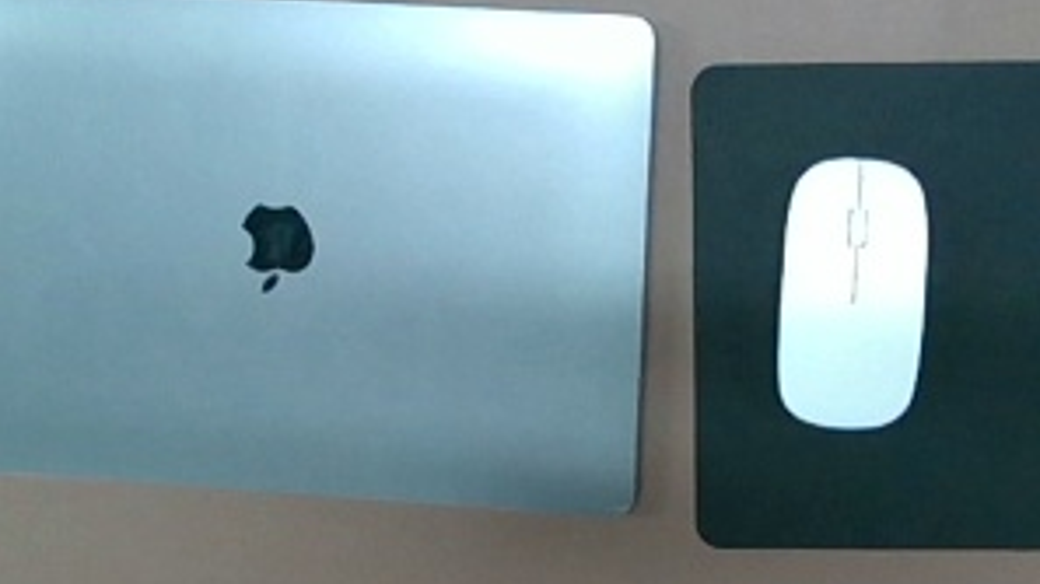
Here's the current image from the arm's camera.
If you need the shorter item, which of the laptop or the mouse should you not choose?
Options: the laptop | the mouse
the laptop

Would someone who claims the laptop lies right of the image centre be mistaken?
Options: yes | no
yes

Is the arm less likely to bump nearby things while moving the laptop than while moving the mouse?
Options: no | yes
no

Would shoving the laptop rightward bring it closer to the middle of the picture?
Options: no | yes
yes

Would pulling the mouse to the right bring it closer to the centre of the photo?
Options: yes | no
no

